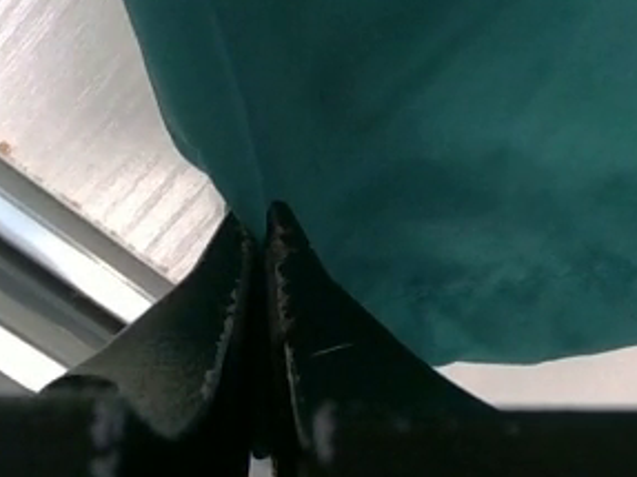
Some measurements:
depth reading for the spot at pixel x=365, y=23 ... 173 mm
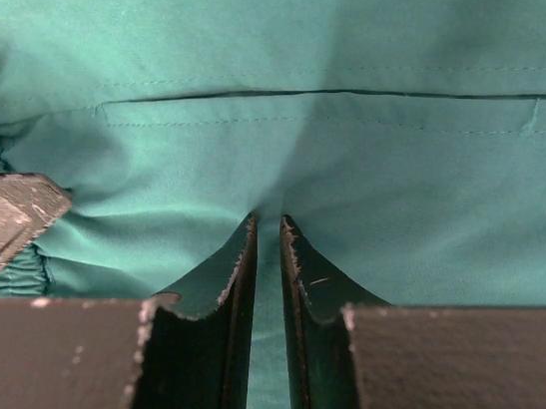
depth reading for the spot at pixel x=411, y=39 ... 117 mm
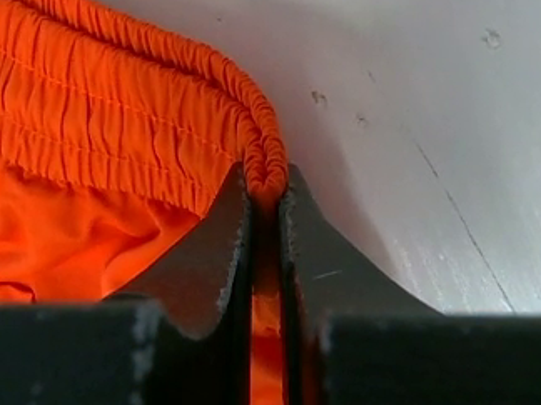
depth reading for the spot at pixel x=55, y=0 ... 187 mm
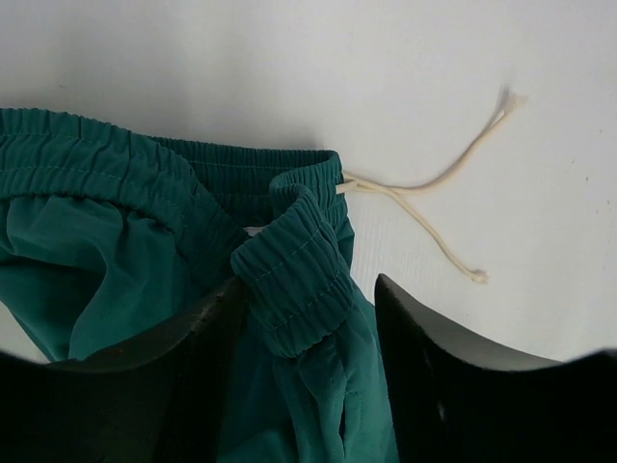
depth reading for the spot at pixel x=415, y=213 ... 322 mm
